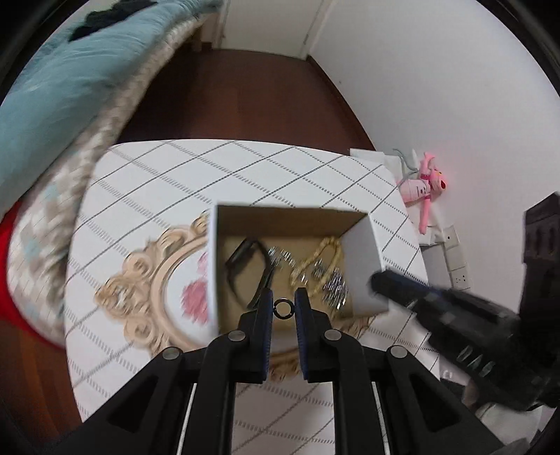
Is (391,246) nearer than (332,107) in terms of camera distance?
Yes

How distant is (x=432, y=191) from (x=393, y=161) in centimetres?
21.5

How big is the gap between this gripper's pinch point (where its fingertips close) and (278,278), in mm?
119

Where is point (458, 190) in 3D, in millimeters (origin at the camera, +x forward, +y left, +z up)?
(600, -677, 181)

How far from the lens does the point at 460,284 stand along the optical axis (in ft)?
1.99

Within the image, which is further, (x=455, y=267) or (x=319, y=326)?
(x=455, y=267)

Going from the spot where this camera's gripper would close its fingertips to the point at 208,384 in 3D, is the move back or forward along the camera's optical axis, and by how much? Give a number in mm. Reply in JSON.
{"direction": "back", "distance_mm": 79}

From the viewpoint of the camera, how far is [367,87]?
977 mm

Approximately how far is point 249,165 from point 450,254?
82.4 cm

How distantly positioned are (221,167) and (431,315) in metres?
0.30

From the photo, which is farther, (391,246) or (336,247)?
(391,246)

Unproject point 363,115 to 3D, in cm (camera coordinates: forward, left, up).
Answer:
(107.7, -49.8, 73.7)

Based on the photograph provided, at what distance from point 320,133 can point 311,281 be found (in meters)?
1.07

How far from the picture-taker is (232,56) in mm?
1292

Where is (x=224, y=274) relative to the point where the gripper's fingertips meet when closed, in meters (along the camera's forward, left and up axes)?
(0.101, 0.062, -0.005)

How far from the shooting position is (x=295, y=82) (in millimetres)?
1302

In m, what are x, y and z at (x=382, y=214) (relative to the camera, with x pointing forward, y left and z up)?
(0.344, -0.176, 0.041)

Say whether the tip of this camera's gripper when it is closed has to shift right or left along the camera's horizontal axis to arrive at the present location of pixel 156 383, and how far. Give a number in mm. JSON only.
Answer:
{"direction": "left", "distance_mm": 43}

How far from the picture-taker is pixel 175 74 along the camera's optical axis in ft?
3.35

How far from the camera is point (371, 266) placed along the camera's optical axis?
22.8cm

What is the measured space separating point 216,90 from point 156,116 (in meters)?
0.41

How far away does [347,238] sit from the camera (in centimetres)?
27.6

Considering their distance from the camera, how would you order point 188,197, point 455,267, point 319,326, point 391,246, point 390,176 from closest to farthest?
point 319,326 < point 188,197 < point 391,246 < point 390,176 < point 455,267

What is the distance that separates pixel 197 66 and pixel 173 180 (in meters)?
1.53

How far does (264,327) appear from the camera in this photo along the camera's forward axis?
0.09 m

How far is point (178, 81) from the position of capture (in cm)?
99.2

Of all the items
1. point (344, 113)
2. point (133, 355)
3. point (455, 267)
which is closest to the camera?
point (133, 355)
